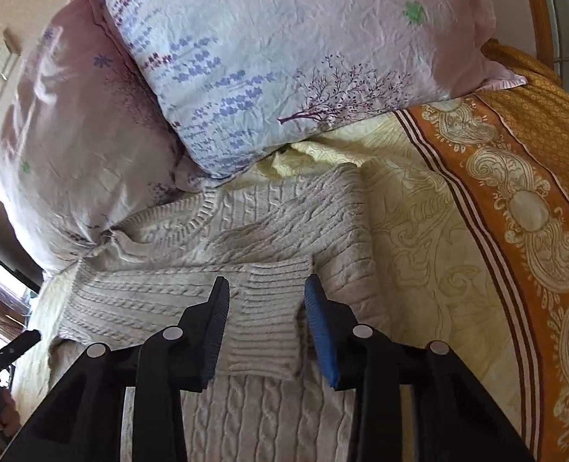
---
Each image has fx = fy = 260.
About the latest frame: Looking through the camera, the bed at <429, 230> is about 163 millimeters away.
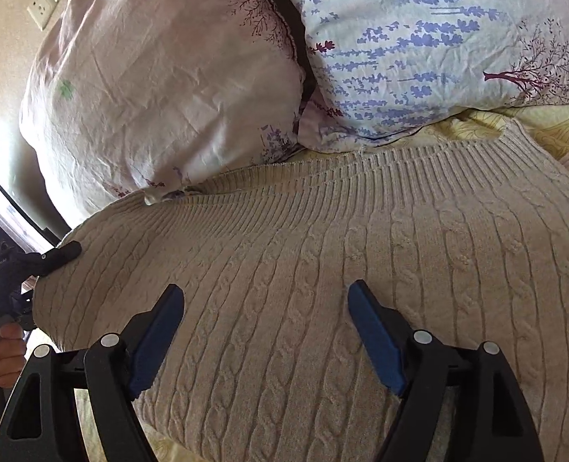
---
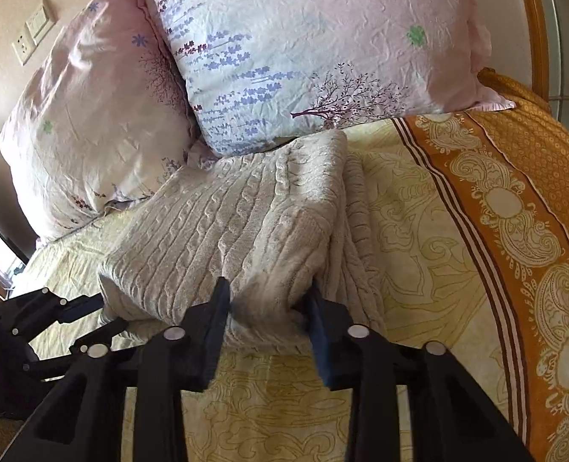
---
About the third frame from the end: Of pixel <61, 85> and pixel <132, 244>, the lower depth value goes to pixel <61, 85>.
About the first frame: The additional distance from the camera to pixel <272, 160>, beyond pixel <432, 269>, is 156 millimeters.
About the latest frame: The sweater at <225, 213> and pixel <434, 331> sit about 170 millimeters from each other.
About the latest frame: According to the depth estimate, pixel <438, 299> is 142 millimeters from the camera.
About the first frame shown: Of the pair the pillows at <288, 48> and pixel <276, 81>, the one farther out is pixel <276, 81>.
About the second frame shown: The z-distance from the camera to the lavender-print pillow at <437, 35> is 119 millimeters.
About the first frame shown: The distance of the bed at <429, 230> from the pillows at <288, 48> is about 183 millimeters.
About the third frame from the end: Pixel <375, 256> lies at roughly 174 millimeters from the camera.
